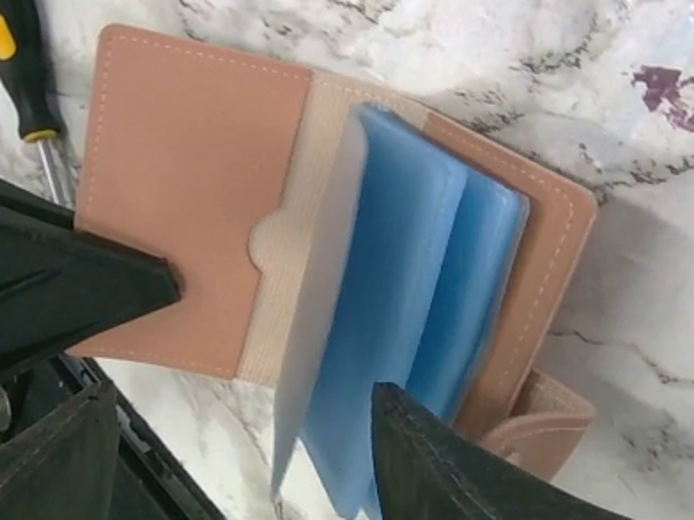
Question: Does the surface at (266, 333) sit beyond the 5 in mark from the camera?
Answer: yes

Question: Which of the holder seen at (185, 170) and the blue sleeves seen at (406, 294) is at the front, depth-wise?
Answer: the blue sleeves

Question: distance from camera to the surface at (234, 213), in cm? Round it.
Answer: approximately 21 cm

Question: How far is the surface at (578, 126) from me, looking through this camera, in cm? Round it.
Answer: approximately 17 cm

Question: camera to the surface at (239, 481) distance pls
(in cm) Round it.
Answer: approximately 26 cm

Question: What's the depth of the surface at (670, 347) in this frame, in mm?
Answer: approximately 165 mm

